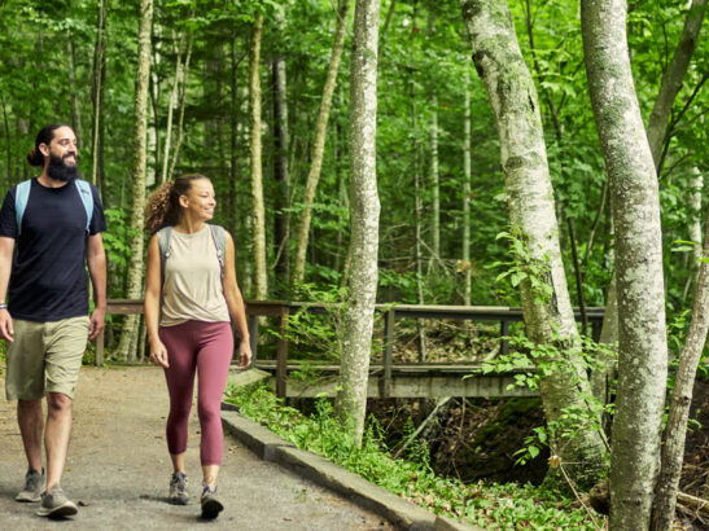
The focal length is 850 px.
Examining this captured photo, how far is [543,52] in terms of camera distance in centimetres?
1024

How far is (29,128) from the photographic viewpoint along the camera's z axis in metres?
21.6

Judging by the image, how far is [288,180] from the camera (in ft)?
61.1

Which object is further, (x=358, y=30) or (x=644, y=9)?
(x=644, y=9)

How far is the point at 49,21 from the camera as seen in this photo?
561 inches

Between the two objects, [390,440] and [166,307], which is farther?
[390,440]

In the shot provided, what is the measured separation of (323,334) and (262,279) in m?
5.44

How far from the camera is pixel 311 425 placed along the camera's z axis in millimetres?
8154

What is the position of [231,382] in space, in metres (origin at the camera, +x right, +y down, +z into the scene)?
(-1.38, 1.34, 9.99)

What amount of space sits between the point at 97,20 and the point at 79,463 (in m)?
12.1

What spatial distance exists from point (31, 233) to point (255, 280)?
10.7 m

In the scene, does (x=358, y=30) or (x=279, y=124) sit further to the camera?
(x=279, y=124)

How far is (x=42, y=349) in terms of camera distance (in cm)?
459

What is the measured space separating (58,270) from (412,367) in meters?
7.84

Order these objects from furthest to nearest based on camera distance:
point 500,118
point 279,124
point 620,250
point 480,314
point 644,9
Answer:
point 279,124, point 480,314, point 644,9, point 500,118, point 620,250

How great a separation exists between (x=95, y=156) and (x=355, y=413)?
28.4ft

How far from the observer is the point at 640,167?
14.3ft

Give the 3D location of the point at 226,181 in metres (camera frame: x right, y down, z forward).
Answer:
(-2.78, -1.85, 19.32)

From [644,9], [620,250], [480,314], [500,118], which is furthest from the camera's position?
[480,314]

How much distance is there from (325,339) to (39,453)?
18.2 ft

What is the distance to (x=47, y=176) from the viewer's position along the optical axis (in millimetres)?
4650

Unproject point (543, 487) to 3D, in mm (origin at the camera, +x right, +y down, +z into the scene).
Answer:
(1637, 1928, 7226)

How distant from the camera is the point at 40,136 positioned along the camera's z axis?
4.63 meters
